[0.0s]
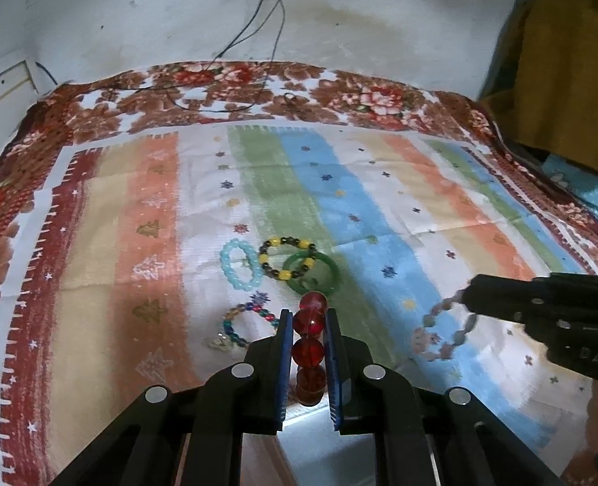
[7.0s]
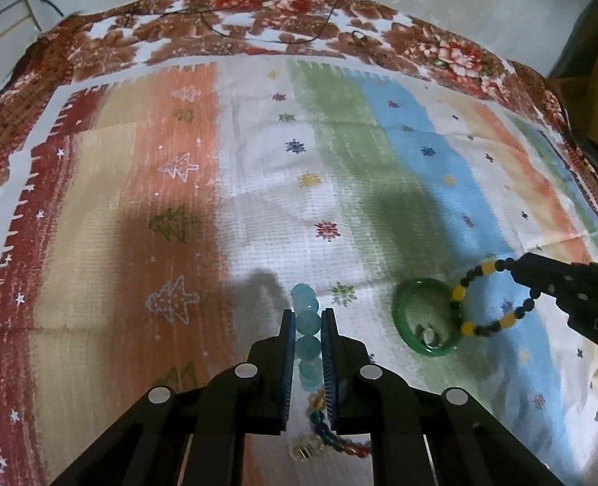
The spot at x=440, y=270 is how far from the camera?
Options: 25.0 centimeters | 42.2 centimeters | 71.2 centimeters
25.0 centimeters
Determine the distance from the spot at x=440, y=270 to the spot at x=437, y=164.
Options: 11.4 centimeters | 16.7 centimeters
16.7 centimeters
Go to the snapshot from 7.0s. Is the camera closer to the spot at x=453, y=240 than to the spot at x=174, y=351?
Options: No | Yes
No
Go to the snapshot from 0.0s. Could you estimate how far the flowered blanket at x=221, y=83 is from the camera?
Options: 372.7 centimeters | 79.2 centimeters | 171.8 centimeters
79.2 centimeters
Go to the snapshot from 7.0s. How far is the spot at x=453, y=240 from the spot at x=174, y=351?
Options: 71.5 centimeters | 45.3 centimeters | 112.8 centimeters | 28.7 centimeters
28.7 centimeters
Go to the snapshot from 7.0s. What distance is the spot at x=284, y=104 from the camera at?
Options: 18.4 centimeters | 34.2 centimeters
34.2 centimeters
